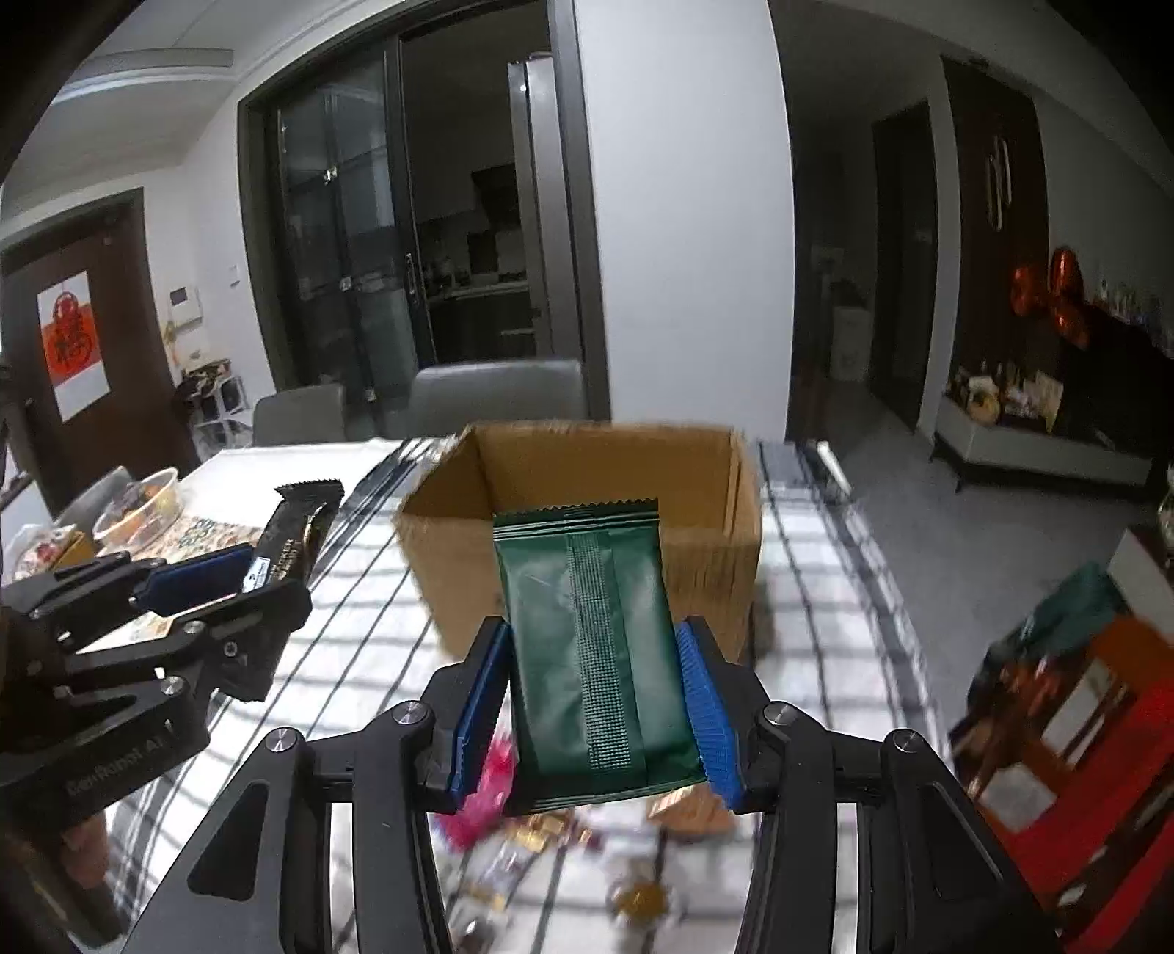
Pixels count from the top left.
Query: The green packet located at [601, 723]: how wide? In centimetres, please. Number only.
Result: 4.1
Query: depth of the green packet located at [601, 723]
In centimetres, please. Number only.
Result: 10.1
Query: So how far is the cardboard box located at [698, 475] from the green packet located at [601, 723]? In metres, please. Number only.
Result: 0.294
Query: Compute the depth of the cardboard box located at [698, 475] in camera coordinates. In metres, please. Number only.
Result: 0.370
